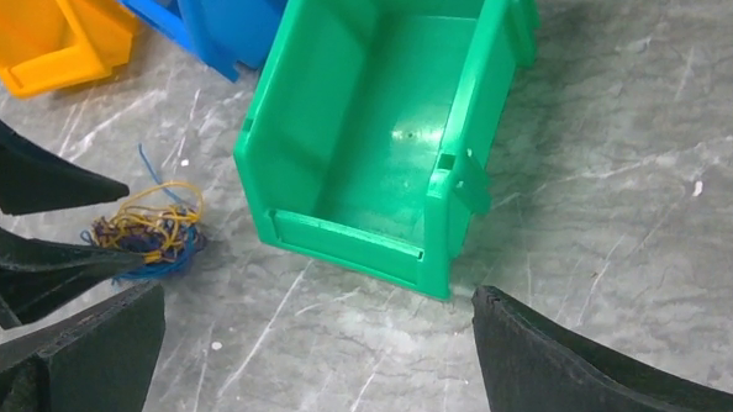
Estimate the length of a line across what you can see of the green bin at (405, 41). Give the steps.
True span ≈ 12.5 cm
Edge pixels: (273, 49), (498, 120)
Span in pixels = sqrt((498 - 273)^2 + (120 - 49)^2) = 236 px
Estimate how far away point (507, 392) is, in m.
0.117
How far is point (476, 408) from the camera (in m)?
0.278
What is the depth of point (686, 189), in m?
0.258
